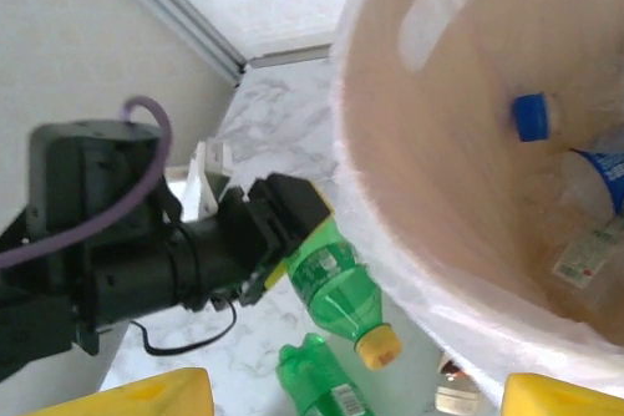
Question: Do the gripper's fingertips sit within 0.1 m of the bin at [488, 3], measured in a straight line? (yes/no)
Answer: no

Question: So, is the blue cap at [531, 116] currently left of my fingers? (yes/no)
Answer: no

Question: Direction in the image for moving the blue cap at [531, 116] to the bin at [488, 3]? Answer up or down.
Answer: up

